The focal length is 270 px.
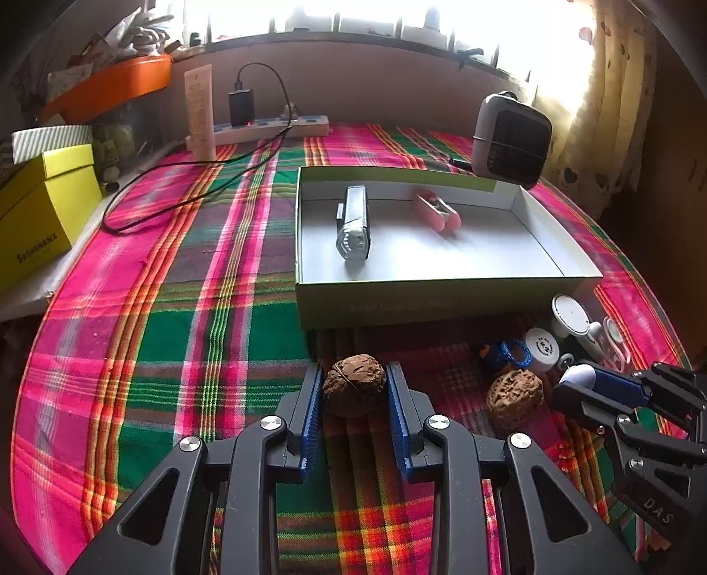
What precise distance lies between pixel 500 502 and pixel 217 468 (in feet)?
0.28

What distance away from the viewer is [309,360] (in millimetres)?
138

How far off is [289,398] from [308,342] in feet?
0.17

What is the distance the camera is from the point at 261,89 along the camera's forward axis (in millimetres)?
429

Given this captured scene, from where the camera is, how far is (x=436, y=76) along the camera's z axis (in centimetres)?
45.9

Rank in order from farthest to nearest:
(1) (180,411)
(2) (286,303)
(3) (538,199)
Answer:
(3) (538,199) > (2) (286,303) > (1) (180,411)

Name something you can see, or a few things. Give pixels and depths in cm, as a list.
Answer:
- heater (511, 142): 27.8 cm
- open green-and-white box (442, 305): 14.6 cm
- pink clip (438, 212): 21.0 cm
- brown walnut (354, 392): 10.0 cm

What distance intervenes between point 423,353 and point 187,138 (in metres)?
0.50

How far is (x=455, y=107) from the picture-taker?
51.9 cm

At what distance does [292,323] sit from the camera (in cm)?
15.2

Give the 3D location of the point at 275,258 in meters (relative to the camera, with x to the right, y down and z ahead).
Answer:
(-0.055, -0.029, 0.186)

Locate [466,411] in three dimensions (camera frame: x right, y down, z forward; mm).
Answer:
(58, 57, 124)

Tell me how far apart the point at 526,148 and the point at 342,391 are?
0.39 meters

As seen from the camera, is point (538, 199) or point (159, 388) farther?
point (538, 199)

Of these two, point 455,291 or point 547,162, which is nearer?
point 455,291

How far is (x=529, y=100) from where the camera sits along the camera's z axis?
1.594ft

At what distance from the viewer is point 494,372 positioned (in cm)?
12.9

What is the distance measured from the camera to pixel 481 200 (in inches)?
10.20
